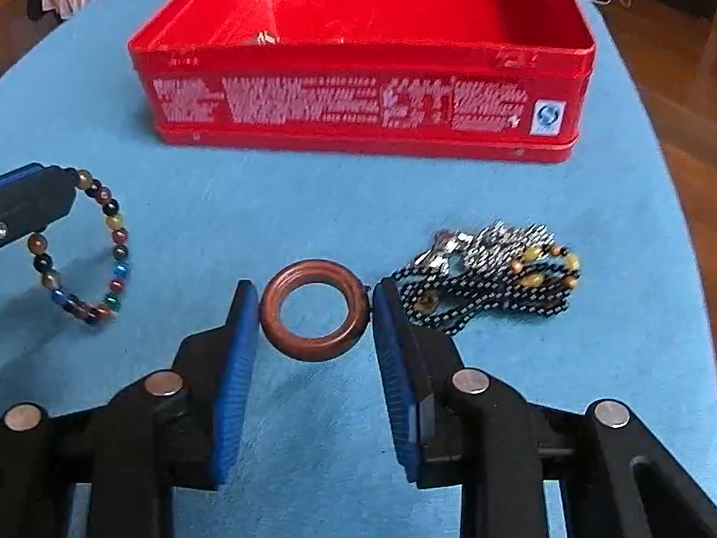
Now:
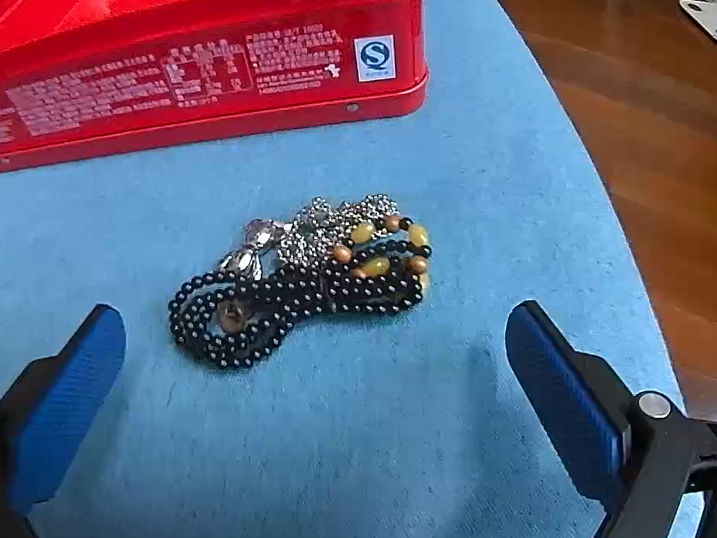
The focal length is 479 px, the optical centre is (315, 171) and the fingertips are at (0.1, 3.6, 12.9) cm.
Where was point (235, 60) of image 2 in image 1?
[442, 98]
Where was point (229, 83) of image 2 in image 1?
[431, 115]
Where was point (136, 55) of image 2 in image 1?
[360, 77]
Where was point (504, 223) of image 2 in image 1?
[625, 261]
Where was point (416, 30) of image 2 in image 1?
[581, 101]
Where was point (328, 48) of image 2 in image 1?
[516, 103]
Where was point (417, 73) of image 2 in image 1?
[573, 133]
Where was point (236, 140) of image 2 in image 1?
[422, 159]
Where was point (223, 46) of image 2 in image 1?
[436, 86]
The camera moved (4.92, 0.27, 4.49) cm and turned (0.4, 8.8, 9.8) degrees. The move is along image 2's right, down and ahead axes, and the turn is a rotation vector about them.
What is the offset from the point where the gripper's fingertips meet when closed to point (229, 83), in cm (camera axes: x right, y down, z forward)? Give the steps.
Match in image 1: (431, 115)
Lens distortion: small
With the camera's turn undone = (431, 115) rotated by (-0.4, -8.8, -9.8) degrees = (345, 107)
Parallax in x = 345 − 229 = 116 px
Pixels from centre = 345 − 315 = 30 px
Depth = (focal length × move right − pixels from centre × move ahead) ÷ parallax = (479 × 4.92 − 30 × 4.49) ÷ 116 = (2356.68 − 134.7) ÷ 116 = 2221.98 ÷ 116 = 19.2 cm
Right of the camera = (x − centre x) × depth ÷ focal length = (229 − 315) × 19.2 ÷ 479 = -3.4 cm
Down from the camera = (y − centre y) × depth ÷ focal length = (83 − 171) × 19.2 ÷ 479 = -3.5 cm
Offset = (right, down, depth) − fingertips = (-3.4, -3.5, 19.2) − (0.1, 3.6, 12.9) = (-3.5, -7.1, 6.3) cm
Would the fingertips close on that exact spot? no
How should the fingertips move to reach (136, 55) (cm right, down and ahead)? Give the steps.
Match in image 1: (360, 77)
Lens distortion: too large to triangulate
Depth ≈ 17.1 cm
Right of the camera ≈ -6.9 cm
Down from the camera ≈ -4.5 cm
Offset = (right, down, depth) − fingertips = (-6.9, -4.5, 17.1) − (0.1, 3.6, 12.9) = (-7.0, -8.1, 4.2) cm
Would the fingertips close on that exact spot? no
